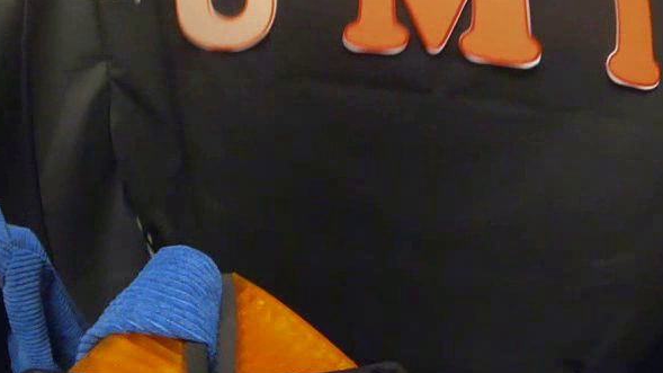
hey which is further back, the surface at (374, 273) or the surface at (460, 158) It's the surface at (374, 273).
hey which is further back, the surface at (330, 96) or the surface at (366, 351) It's the surface at (366, 351).
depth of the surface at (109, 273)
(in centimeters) Its depth is about 80.1 centimetres.
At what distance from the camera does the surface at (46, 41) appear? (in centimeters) Close to 67.6 centimetres.
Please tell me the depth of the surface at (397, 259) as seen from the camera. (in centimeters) Roughly 76.0 centimetres.
